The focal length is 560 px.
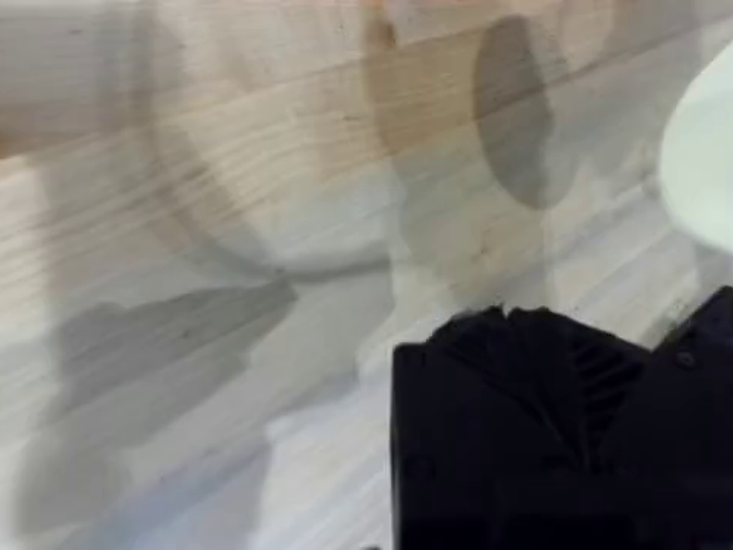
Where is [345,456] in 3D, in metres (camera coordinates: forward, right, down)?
(0.293, -0.011, 0.095)

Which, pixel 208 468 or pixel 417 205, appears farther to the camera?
pixel 417 205

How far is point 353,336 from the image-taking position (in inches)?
11.02

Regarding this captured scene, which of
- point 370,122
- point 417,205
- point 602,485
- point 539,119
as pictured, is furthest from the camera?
point 539,119

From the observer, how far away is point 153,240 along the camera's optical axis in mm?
214

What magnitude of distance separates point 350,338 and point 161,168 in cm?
12.1

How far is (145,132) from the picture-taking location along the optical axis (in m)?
0.204

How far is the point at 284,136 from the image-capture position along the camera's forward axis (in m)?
0.236

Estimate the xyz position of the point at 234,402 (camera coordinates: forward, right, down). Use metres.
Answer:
(0.248, -0.059, 0.057)

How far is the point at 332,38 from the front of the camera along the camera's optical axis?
0.786 feet

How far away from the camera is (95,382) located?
212 millimetres

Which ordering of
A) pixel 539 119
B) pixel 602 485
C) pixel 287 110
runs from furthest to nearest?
pixel 539 119 > pixel 287 110 > pixel 602 485

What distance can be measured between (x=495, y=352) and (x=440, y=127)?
15.5cm

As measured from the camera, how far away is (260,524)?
26.9cm

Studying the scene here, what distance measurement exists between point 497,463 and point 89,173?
0.540 ft

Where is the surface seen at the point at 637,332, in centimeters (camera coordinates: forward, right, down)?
(45.3, 22.3, 4.7)

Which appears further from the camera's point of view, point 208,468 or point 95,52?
point 208,468

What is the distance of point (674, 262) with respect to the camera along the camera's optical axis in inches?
18.29

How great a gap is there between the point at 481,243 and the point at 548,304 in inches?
3.31

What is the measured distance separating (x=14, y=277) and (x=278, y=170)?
10.5 centimetres

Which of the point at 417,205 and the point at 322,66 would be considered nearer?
the point at 322,66

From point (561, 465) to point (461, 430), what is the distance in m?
0.024

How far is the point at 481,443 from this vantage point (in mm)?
131
